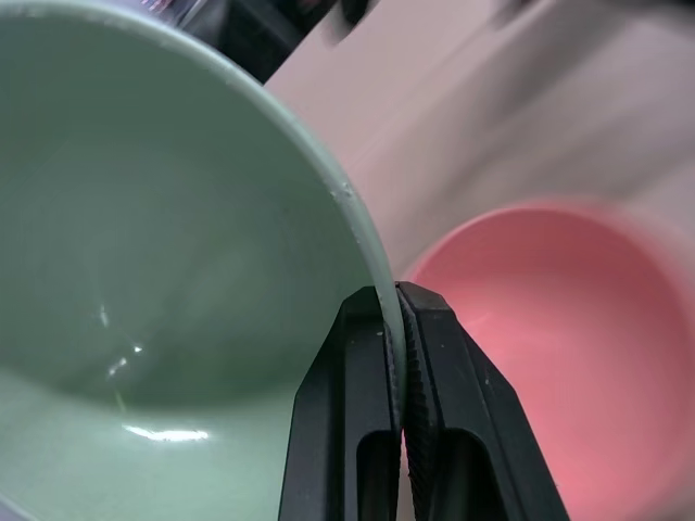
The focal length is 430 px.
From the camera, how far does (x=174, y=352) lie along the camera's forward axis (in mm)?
136

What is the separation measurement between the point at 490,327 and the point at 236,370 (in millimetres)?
155

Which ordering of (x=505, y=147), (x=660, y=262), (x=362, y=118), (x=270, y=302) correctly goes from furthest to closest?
(x=362, y=118), (x=505, y=147), (x=660, y=262), (x=270, y=302)

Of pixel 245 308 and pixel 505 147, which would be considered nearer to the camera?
pixel 245 308

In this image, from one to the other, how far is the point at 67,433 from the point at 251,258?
90 mm

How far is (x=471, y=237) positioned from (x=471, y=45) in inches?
7.86

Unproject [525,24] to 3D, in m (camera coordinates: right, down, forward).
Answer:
(0.128, -0.173, 0.308)

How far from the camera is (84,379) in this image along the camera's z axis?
140 mm

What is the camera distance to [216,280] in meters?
0.12

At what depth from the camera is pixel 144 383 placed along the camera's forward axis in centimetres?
14.0

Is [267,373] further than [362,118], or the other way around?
[362,118]

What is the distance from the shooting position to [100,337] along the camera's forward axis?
13.7 cm

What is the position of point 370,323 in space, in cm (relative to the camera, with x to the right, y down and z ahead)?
(0.4, 1.0, 7.3)

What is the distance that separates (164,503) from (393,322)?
106 millimetres

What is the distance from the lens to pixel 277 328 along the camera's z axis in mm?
118

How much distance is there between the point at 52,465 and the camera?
13.6cm

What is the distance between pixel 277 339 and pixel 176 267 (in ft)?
0.12

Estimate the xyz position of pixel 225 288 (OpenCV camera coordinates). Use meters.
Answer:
(-0.034, 0.007, 0.122)

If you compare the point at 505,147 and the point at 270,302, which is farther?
the point at 505,147

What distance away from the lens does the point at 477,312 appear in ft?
0.79

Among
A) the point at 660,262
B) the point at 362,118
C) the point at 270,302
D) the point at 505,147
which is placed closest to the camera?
the point at 270,302

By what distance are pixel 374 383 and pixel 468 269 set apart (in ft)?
0.59

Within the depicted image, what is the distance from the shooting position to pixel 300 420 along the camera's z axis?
6.3 cm
